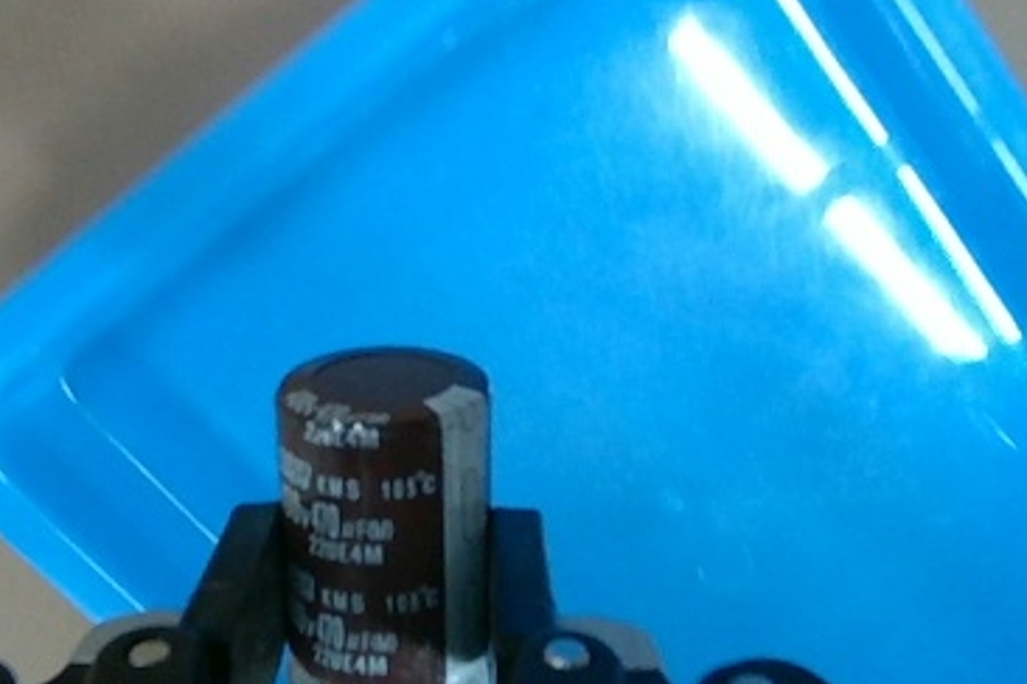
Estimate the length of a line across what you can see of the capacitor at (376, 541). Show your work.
Real size ≈ 2.7 cm
Endpoints: (287, 541), (484, 541)
Size in pixels = 484 - 287 = 197 px
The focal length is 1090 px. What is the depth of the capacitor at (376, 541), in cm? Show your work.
Distance from the camera = focal length * real size / size in pixels = 1090 * 2.7 / 197 = 14.9 cm
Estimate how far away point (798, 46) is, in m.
0.271
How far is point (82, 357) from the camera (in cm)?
28.4
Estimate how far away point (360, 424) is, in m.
0.142
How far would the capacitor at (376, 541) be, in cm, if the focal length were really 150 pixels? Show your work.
Distance from the camera = focal length * real size / size in pixels = 150 * 2.7 / 197 = 2.1 cm
